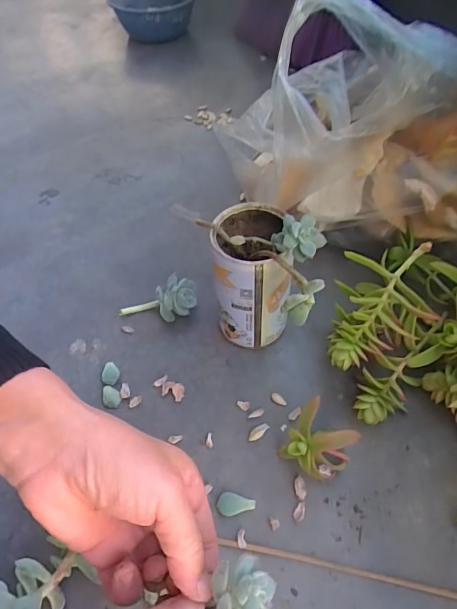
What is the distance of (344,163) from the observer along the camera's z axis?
417 mm

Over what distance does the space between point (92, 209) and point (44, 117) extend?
10.22 inches

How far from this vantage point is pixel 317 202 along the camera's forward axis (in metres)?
0.440

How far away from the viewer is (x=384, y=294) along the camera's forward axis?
368mm

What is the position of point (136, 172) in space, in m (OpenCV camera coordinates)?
(-0.122, -0.174, 0.563)

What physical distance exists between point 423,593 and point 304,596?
79mm

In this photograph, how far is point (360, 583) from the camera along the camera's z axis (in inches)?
11.24

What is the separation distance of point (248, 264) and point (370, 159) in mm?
200

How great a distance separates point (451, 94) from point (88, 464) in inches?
14.88

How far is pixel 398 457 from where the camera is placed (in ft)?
1.100

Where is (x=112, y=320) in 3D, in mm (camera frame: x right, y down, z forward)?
(-116, 16, 425)

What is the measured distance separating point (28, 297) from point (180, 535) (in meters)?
0.319

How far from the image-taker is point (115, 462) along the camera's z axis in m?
0.206

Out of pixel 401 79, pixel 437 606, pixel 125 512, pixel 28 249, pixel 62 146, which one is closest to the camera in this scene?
pixel 125 512

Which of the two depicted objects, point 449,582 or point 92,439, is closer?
point 92,439

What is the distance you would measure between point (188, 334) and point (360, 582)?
0.239 meters

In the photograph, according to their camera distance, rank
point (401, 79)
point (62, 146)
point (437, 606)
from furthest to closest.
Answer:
point (62, 146), point (401, 79), point (437, 606)

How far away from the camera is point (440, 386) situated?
34.6 centimetres

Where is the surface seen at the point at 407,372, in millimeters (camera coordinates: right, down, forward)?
(152, 58, 361)

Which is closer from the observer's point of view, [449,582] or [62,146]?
[449,582]

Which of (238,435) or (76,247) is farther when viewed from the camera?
(76,247)

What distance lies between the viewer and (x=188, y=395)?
0.375 metres

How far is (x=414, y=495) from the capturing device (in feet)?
1.044
